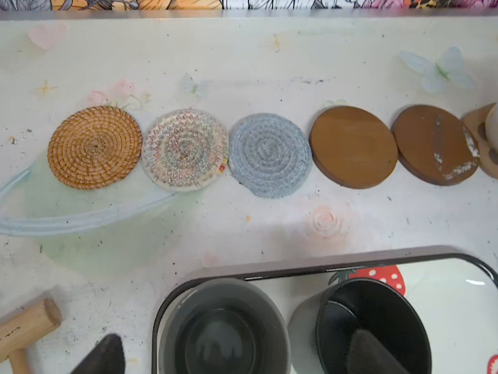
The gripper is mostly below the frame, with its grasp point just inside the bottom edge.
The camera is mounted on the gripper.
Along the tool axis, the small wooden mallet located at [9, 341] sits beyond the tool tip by 11.9 cm.
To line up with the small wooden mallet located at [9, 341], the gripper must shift left.
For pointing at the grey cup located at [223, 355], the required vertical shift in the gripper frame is down.
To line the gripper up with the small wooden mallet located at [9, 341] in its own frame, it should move 19.0 cm to the left and 14.9 cm down.
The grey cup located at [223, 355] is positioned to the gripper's left.
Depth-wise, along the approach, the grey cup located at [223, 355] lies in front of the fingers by 12.4 cm.
